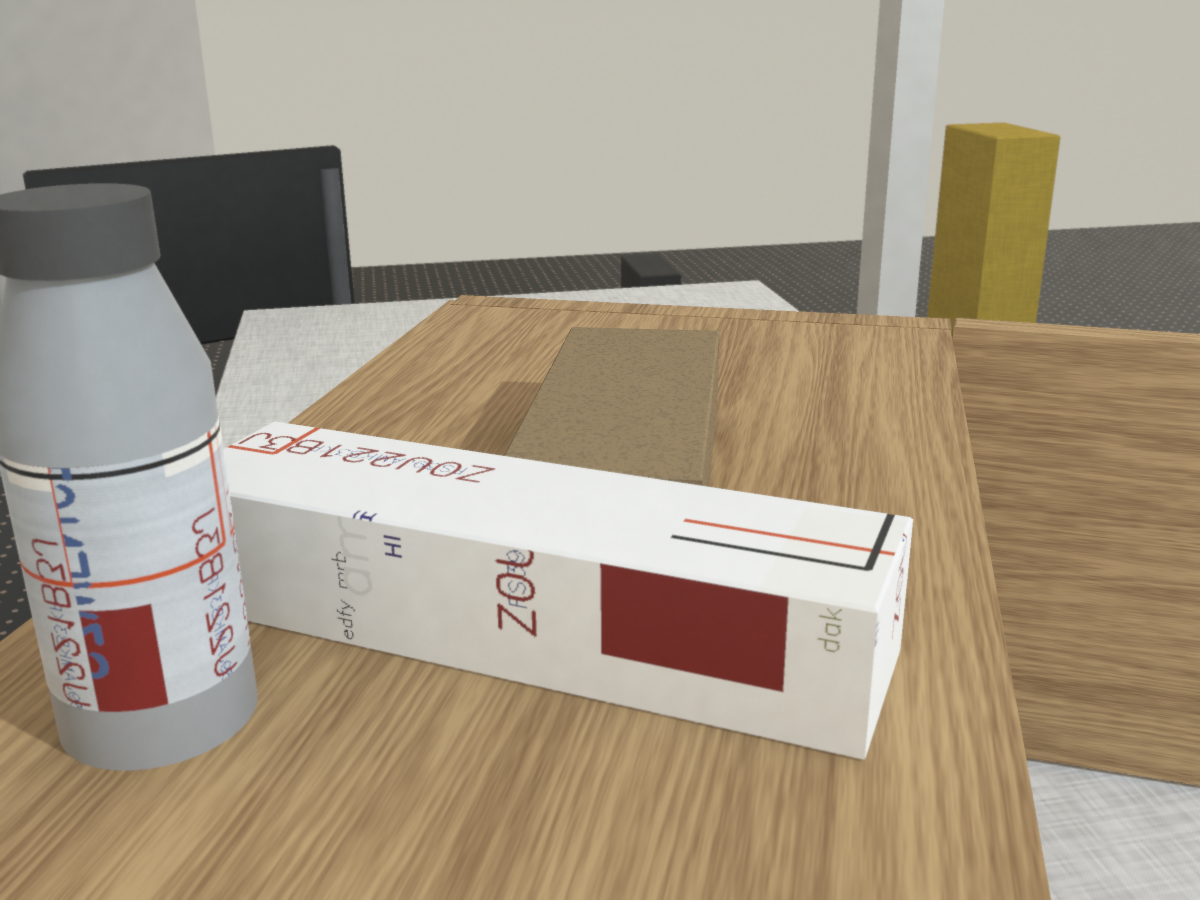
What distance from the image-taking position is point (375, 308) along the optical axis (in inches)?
59.53

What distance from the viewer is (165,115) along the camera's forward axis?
491.4 centimetres

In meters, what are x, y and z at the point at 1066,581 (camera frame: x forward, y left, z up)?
(0.593, -0.235, -0.066)

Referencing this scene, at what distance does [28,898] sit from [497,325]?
15.11 inches

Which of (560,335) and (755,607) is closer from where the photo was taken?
(755,607)

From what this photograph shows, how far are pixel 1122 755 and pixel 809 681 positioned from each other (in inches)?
17.60

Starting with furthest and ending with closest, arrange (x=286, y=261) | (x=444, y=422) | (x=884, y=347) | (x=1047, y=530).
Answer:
1. (x=286, y=261)
2. (x=1047, y=530)
3. (x=884, y=347)
4. (x=444, y=422)

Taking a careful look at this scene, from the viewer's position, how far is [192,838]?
23.4 centimetres

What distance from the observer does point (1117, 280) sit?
14.311 ft

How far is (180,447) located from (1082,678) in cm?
51.4

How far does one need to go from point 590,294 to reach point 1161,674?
106.3 cm

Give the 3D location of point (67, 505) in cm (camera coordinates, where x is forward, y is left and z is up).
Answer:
(23.0, 10.4, -1.1)

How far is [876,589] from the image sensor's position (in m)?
0.247

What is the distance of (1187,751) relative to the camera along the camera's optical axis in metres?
0.608

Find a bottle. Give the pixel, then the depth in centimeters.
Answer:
(117,484), 23.0 centimeters

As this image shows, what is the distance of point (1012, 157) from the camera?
284.2cm

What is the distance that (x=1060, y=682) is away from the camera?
61.4 centimetres

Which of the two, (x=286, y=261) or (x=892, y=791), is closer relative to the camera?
(x=892, y=791)
